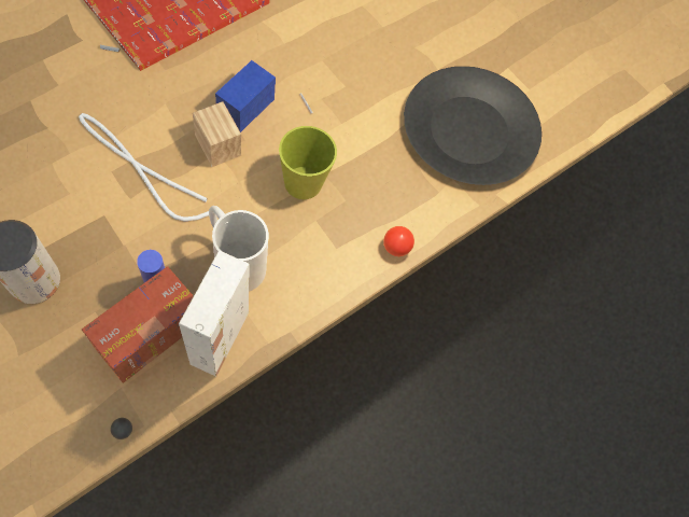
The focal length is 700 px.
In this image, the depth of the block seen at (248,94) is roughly 100.6 centimetres.
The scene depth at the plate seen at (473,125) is 109.7 centimetres.
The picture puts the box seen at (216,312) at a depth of 74.9 centimetres.
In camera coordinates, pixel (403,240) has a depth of 96.1 centimetres.
